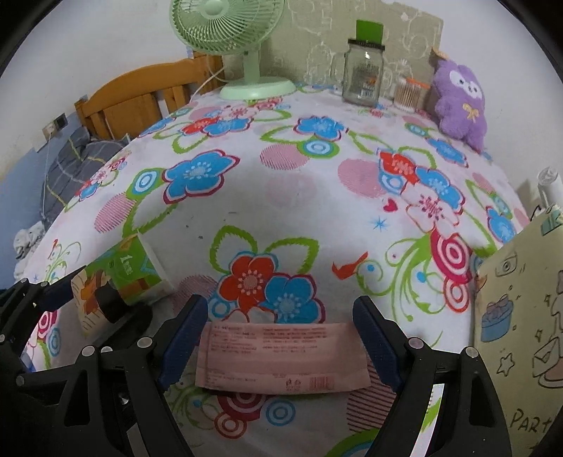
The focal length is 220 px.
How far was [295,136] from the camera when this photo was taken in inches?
9.91

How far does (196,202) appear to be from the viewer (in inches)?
7.20

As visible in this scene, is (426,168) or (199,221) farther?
(426,168)

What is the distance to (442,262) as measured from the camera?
0.138 meters

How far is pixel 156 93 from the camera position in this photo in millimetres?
547

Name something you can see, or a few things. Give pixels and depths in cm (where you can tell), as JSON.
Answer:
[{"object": "pale yellow cartoon bag", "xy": [521, 334]}, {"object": "flat pink tissue pack", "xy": [281, 355], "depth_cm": 10.3}, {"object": "green pack", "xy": [122, 274], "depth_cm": 10.8}]

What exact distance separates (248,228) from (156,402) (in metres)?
0.134

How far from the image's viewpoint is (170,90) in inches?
20.24

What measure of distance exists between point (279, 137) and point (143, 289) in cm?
22.7

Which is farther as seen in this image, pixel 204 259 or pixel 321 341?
pixel 204 259

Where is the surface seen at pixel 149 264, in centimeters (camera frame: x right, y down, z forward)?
(-8.0, 1.4, 11.5)

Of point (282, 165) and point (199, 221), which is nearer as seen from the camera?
point (199, 221)

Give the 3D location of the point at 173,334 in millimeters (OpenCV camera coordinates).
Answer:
(-45, 39, 77)

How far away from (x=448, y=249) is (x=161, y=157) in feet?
1.106

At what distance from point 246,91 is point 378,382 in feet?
1.577

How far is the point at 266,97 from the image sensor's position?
14.31 inches

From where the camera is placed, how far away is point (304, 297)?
0.130 metres

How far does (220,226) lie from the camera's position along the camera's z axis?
16.5 centimetres
